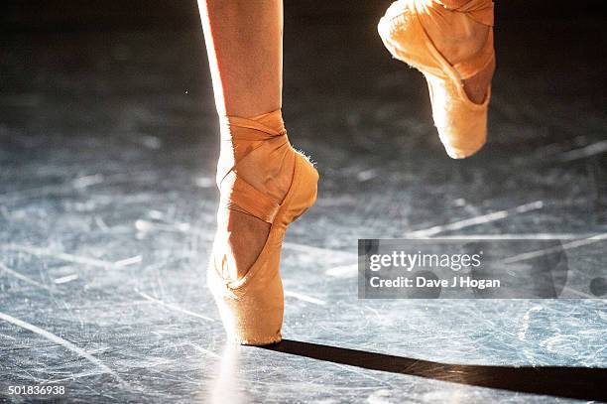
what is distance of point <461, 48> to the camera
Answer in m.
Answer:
1.8 metres
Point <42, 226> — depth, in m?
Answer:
2.3 metres
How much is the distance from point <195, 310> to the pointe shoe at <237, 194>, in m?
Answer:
0.2 metres
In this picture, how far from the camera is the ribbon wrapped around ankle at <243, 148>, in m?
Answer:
1.6 metres
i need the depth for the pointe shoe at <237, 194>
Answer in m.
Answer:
1.6 metres
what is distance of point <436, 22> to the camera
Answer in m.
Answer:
1.8 metres
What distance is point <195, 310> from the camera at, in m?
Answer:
1.8 metres
